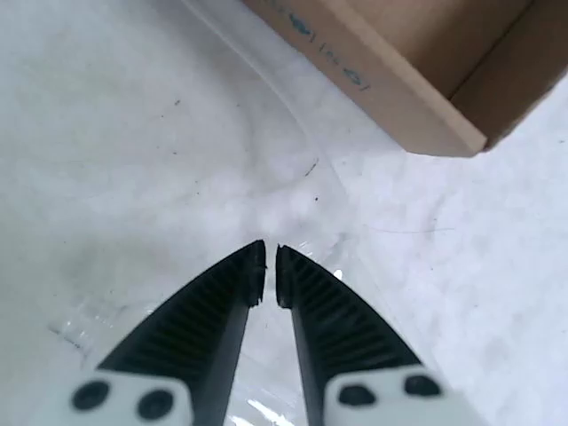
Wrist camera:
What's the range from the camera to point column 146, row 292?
Maybe 16.1 cm.
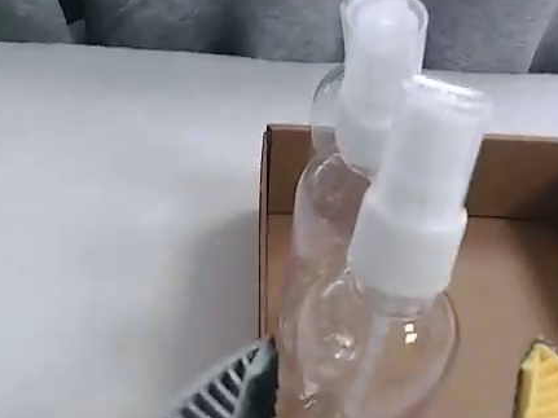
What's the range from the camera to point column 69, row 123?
Maybe 37.2 cm.
